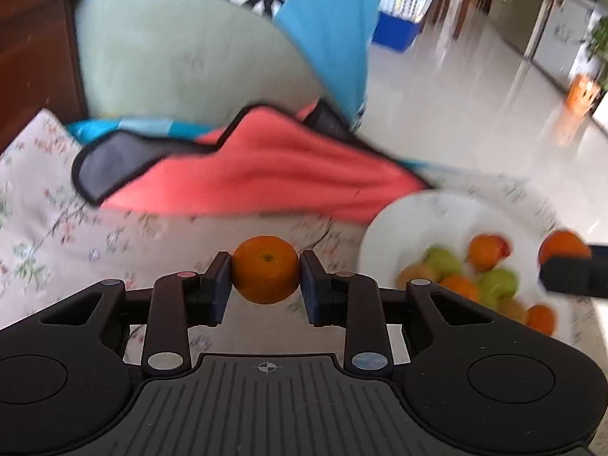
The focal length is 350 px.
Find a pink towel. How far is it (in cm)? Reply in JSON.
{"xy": [274, 165], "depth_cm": 27.5}
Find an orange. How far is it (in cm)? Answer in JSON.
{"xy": [263, 264], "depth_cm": 13.0}
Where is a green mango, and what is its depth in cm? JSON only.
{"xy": [437, 258], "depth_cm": 22.2}
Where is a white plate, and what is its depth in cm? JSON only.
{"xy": [427, 218], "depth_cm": 27.4}
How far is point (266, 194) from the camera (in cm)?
27.3
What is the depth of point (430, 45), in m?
1.79
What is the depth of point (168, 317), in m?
0.08
